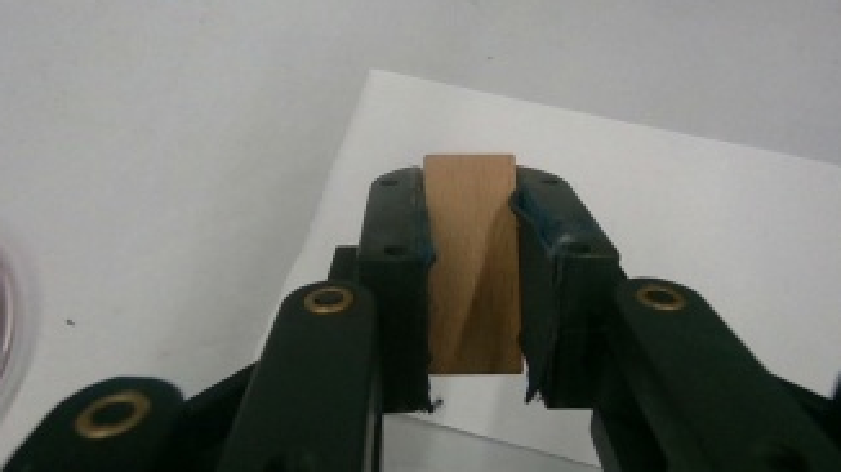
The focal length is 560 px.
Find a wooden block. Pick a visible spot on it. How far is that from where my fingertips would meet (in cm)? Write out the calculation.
Where the fingertips would meet: pixel (461, 229), depth ≈ 10.8 cm
Wooden block: pixel (468, 181), depth ≈ 10.2 cm
Ahead = object depth - fingertip depth = 10.2 - 10.8 = -0.6 cm
Right of the fingertips ≈ 0.1 cm
Down from the fingertips ≈ -0.8 cm
Distance = √(ahead² + right² + down²) = √((-0.6)² + 0.1² + (-0.8)²) = 1.0 cm
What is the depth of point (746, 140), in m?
0.168
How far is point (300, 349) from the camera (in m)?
0.068
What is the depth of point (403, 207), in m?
0.095
